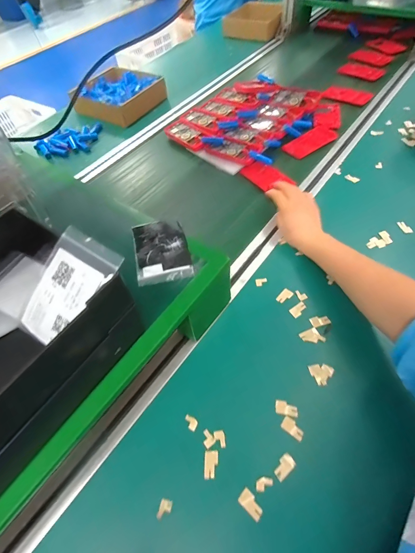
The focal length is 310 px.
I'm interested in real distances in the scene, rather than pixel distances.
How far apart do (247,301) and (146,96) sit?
656 mm

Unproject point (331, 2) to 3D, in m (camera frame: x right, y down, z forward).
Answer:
(0.407, -0.902, 1.004)

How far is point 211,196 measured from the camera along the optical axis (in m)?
0.65

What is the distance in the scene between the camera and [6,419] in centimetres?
30.6

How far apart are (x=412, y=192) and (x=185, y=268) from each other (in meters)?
0.50

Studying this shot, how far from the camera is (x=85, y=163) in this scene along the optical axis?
745 millimetres

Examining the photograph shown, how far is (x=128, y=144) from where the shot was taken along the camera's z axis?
756mm

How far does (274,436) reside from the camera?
17.30 inches

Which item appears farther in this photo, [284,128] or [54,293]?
[284,128]

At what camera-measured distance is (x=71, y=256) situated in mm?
276

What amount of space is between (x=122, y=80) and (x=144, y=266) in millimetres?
765

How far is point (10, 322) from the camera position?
0.961 feet

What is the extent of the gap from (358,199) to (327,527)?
0.56 meters

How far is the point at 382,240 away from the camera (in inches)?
20.84

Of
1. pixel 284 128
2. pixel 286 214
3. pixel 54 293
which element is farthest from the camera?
pixel 284 128

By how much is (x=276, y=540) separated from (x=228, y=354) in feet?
0.76

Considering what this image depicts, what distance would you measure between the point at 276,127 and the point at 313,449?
0.67 m

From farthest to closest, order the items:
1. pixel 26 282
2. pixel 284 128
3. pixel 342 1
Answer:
1. pixel 342 1
2. pixel 284 128
3. pixel 26 282

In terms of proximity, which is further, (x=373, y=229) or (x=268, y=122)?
(x=268, y=122)

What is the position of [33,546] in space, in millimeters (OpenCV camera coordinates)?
(-181, 281, 318)

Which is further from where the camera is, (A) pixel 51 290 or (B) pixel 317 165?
(B) pixel 317 165

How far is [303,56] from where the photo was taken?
1.00m

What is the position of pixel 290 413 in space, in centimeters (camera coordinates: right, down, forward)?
(10.6, 17.5, 39.2)
